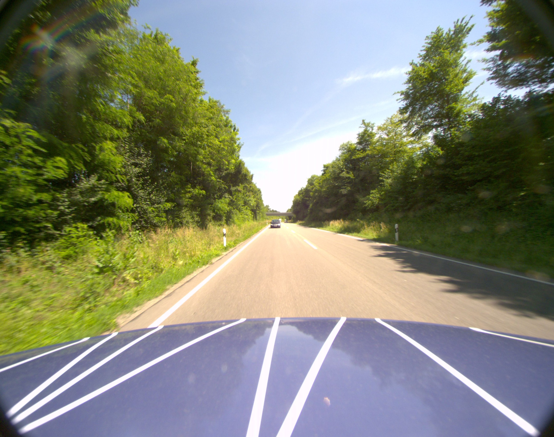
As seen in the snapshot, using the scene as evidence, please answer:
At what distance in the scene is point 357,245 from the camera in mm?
10904

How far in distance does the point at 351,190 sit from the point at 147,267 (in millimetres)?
27600

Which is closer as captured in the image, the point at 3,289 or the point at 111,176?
the point at 3,289

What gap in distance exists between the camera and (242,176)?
26.2m

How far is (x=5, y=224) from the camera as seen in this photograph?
5.34 metres

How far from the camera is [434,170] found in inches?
584

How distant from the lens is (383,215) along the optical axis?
21.0 meters

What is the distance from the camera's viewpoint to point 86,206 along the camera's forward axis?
769 cm

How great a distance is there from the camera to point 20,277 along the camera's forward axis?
4751 millimetres

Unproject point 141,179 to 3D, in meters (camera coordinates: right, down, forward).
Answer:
(-6.92, -2.07, 9.83)

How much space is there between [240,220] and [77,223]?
27972 millimetres

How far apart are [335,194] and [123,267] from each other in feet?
109

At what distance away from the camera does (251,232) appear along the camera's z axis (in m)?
23.0

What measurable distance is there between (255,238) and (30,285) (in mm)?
13079

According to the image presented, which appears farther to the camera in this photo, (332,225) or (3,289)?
(332,225)

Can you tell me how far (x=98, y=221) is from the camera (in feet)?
23.8

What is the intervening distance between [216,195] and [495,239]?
71.0 ft

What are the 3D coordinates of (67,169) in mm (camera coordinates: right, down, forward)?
(-6579, -1586, 6070)

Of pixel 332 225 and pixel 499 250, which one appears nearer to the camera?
pixel 499 250

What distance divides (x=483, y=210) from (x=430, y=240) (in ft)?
14.0

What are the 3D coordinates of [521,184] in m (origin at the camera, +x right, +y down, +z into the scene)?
(12.29, -1.82, 9.83)

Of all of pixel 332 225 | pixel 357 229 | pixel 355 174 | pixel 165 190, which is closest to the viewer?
pixel 165 190

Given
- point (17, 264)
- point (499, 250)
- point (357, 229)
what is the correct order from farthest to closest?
point (357, 229) > point (499, 250) > point (17, 264)
